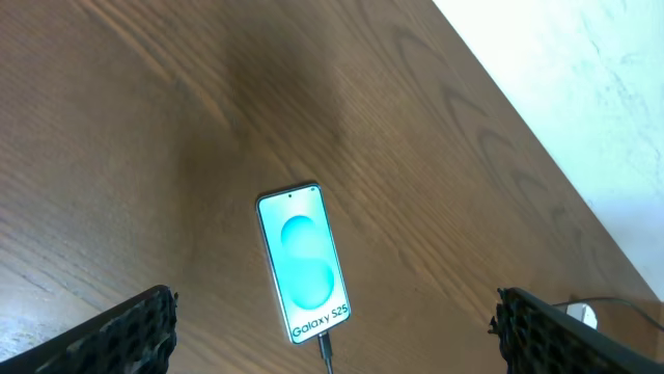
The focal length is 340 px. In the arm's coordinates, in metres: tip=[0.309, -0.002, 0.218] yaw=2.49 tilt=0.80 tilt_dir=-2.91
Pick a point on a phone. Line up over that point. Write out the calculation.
Phone: pixel (307, 276)
Going straight down, the gripper lands at: (184, 257)
Offset right in the picture ≈ 0.113 m
Offset up in the picture ≈ -0.022 m
Picture right, in the arm's axes = (cos(yaw), sin(yaw)) = (cos(2.49), sin(2.49)) = (-0.795, 0.606)
Picture up, in the arm's axes = (-sin(yaw), cos(yaw)) = (-0.606, -0.795)
Move = offset right × picture right + offset up × picture up = 0.113 × (-0.795, 0.606) + (-0.022) × (-0.606, -0.795) = (-0.077, 0.086) m
Goal = tip + move = (0.309, -0.002) + (-0.077, 0.086) = (0.232, 0.084) m
Length of the move = √((-0.077)² + 0.086²) = 0.115 m
Lined up to begin with (within 0.02 m)? 0.115 ≥ 0.02, so no
